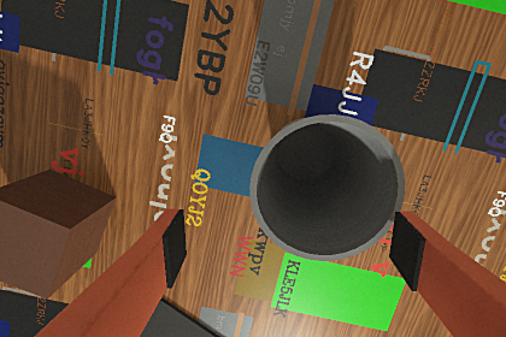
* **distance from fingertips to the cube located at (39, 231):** 15.4 cm
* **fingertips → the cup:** 7.8 cm
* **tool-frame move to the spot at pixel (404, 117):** 8.8 cm to the right / 3.5 cm up / 9.8 cm forward
